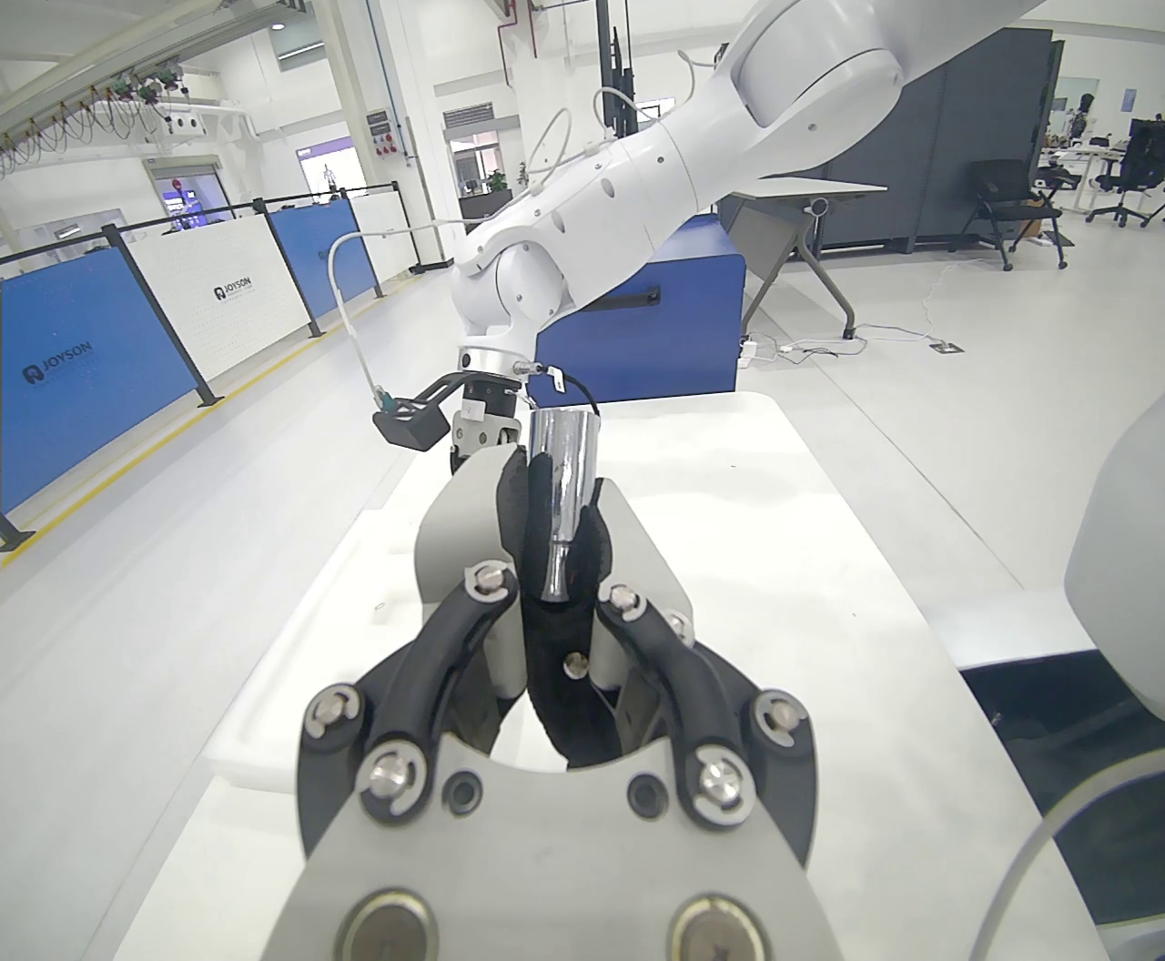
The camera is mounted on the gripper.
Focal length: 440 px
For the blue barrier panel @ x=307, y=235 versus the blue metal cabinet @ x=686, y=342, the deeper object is the blue barrier panel.
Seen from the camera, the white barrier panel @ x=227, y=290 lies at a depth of 3.198m.
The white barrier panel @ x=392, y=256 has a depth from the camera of 5.445m.
